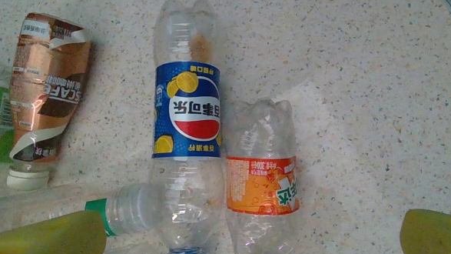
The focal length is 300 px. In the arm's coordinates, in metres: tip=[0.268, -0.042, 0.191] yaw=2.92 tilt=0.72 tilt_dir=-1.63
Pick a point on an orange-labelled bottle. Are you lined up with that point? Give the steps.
Orange-labelled bottle: pixel (261, 195)
Where the gripper would land, going straight down: (276, 204)
Offset right in the picture ~ -0.011 m
Offset up in the picture ~ 0.007 m
Picture right, in the arm's axes = (cos(yaw), sin(yaw)) = (cos(2.92), sin(2.92)) = (-0.976, 0.220)
Picture up, in the arm's axes = (-sin(yaw), cos(yaw)) = (-0.220, -0.976)
Move = offset right * picture right + offset up * picture up = -0.011 * (-0.976, 0.220) + 0.007 * (-0.220, -0.976) = (0.009, -0.009) m
Target = tip + move = (0.268, -0.042) + (0.009, -0.009) = (0.277, -0.051) m
Distance to move = sqrt(0.009**2 + (-0.009)**2) = 0.013 m
Lined up (within 0.02 m)? 0.013 < 0.02, so yes
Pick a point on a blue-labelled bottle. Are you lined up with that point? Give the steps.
Blue-labelled bottle: pixel (184, 148)
Where the gripper would land, going straight down: (276, 204)
Offset right in the picture ~ -0.069 m
Offset up in the picture ~ 0.041 m
Picture right, in the arm's axes = (cos(yaw), sin(yaw)) = (cos(2.92), sin(2.92)) = (-0.976, 0.220)
Picture up, in the arm's axes = (-sin(yaw), cos(yaw)) = (-0.220, -0.976)
Move = offset right * picture right + offset up * picture up = -0.069 * (-0.976, 0.220) + 0.041 * (-0.220, -0.976) = (0.058, -0.055) m
Target = tip + move = (0.268, -0.042) + (0.058, -0.055) = (0.326, -0.097) m
Distance to move = sqrt(0.058**2 + (-0.055)**2) = 0.080 m
Lined up (within 0.02 m)? 0.080 >= 0.02, so no
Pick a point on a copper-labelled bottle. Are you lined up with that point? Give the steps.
Copper-labelled bottle: pixel (46, 98)
Where the gripper would land, going straight down: (276, 204)
Offset right in the picture ~ -0.207 m
Offset up in the picture ~ 0.092 m
Picture right, in the arm's axes = (cos(yaw), sin(yaw)) = (cos(2.92), sin(2.92)) = (-0.976, 0.220)
Picture up, in the arm's axes = (-sin(yaw), cos(yaw)) = (-0.220, -0.976)
Move = offset right * picture right + offset up * picture up = -0.207 * (-0.976, 0.220) + 0.092 * (-0.220, -0.976) = (0.182, -0.135) m
Target = tip + move = (0.268, -0.042) + (0.182, -0.135) = (0.450, -0.177) m
Distance to move = sqrt(0.182**2 + (-0.135)**2) = 0.227 m
Lined up (within 0.02 m)? 0.227 >= 0.02, so no
